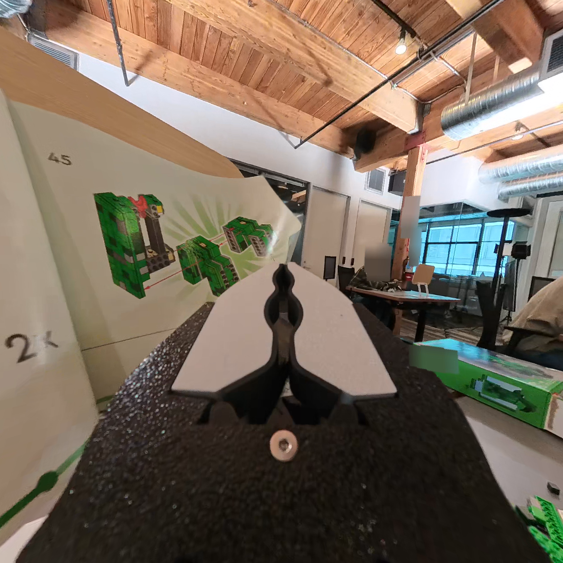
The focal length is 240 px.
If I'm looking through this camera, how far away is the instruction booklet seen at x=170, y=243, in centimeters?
18.4 cm
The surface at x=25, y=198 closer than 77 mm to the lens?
no
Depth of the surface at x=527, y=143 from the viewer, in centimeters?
395.4 cm
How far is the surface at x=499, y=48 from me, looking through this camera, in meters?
2.129 m
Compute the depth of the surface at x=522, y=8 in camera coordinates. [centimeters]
204.2 cm
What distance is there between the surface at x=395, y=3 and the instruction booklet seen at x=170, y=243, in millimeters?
3447 mm
